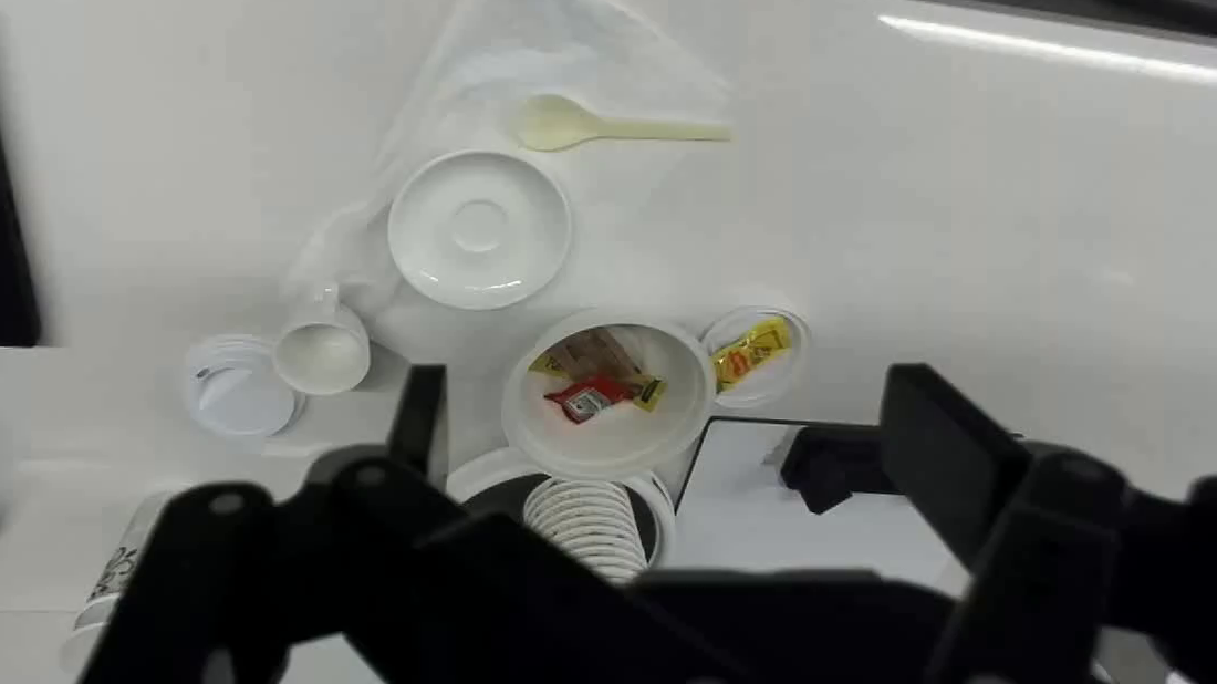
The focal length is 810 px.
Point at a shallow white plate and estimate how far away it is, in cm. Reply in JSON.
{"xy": [481, 220], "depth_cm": 53.7}
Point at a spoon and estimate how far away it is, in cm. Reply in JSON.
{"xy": [560, 123], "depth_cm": 50.9}
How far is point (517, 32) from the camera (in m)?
0.48
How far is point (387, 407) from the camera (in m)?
0.62
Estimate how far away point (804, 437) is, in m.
0.67
